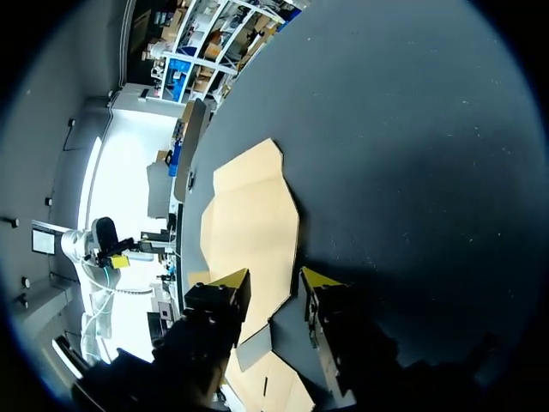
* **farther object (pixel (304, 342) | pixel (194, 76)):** pixel (194, 76)
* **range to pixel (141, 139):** 261.8 centimetres
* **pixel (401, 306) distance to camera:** 6.4 centimetres
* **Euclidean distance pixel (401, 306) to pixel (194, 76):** 351.9 centimetres
